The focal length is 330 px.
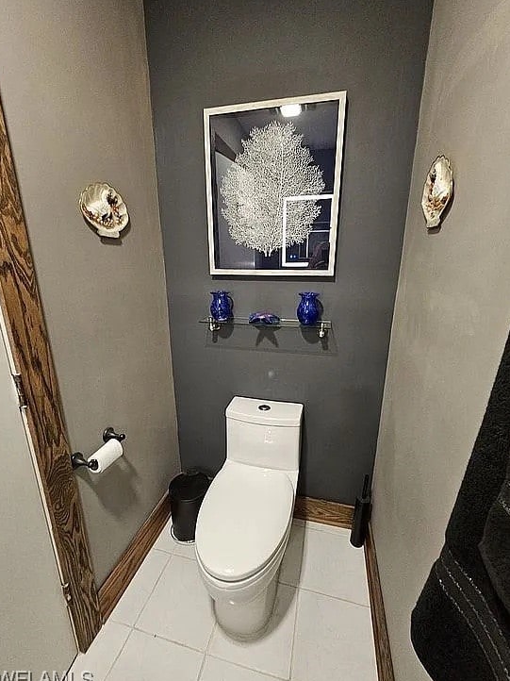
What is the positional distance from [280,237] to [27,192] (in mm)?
894

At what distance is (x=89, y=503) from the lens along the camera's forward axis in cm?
122

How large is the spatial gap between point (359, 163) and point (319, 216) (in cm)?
24

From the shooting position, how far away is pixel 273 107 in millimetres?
1260

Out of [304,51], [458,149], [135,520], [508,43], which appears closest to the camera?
[508,43]

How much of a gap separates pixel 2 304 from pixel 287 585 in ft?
5.12

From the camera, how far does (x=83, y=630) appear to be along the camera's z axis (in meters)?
1.20

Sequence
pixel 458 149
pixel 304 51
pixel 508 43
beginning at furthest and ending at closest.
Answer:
pixel 304 51 → pixel 458 149 → pixel 508 43

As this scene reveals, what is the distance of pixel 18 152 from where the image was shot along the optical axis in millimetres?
855

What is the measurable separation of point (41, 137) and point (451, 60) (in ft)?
3.82

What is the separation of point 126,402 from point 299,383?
79 cm

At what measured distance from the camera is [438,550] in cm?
76

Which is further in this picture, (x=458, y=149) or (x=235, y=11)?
(x=235, y=11)

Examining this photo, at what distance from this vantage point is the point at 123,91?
3.98 ft

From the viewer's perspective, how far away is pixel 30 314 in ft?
2.96

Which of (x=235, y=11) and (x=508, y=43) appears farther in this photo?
(x=235, y=11)

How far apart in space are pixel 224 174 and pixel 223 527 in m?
1.40

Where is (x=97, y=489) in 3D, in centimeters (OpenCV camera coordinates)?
(-61, 58, 126)

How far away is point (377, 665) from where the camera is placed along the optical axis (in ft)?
3.90

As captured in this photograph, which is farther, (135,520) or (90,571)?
(135,520)

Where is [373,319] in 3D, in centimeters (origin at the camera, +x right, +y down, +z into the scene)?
(51, -9, 143)

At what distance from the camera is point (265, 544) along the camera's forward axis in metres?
1.15

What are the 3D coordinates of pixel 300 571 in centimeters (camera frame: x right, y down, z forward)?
(21, 107, 153)
